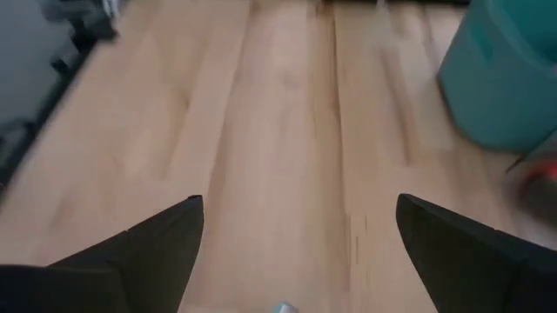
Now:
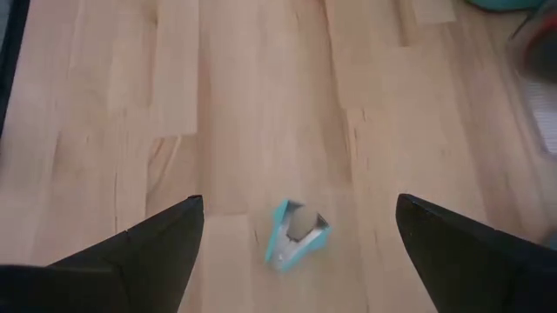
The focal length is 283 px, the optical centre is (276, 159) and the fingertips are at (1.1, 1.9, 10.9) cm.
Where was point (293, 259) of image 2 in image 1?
out of view
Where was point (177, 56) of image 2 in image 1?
[200, 139]
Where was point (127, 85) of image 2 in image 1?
[147, 158]
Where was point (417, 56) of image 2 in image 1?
[419, 174]
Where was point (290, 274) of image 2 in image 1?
out of view
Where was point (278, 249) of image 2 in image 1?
out of view
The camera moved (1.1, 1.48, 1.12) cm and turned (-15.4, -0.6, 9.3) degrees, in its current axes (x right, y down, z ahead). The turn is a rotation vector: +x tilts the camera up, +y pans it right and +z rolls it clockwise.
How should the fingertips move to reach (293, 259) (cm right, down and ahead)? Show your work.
Same point in image 1: out of view, so can't triangulate
Depth ≈ 22.1 cm
Right of the camera = (x - centre x) × depth / focal length = (293 - 276) × 22.1 / 283 = 1.3 cm
Down from the camera = (y - centre y) × depth / focal length = (259 - 159) × 22.1 / 283 = 7.8 cm
From the fingertips = (right, down, depth) - fingertips = (1.3, 7.8, 22.1) - (1.1, 1.9, 10.9) = (0.2, 5.9, 11.2) cm
Between the fingers? no
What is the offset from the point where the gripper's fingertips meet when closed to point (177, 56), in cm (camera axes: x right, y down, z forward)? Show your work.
Same point in image 1: (200, 139)
Lens distortion: small
Without the rotation = (200, 139) rotated by (15.4, 0.6, -9.3) degrees = (191, 73)
Disparity in y = 73 - 56 = 17 px
Pixels from centre = 73 - 159 = -86 px
Depth = (focal length × move down - pixels from centre × move ahead) / disparity = (283 × 1.48 - (-86) × 1.12) / 17 = (418.84 - (-96.32)) / 17 = 515.16 / 17 = 30.3 cm
Right of the camera = (x - centre x) × depth / focal length = (177 - 276) × 30.3 / 283 = -10.6 cm
Down from the camera = (y - centre y) × depth / focal length = (56 - 159) × 30.3 / 283 = -11.0 cm
From the fingertips = (right, down, depth) - fingertips = (-10.6, -11.0, 30.3) - (1.1, 1.9, 10.9) = (-11.7, -12.9, 19.4) cm
Between the fingers? no
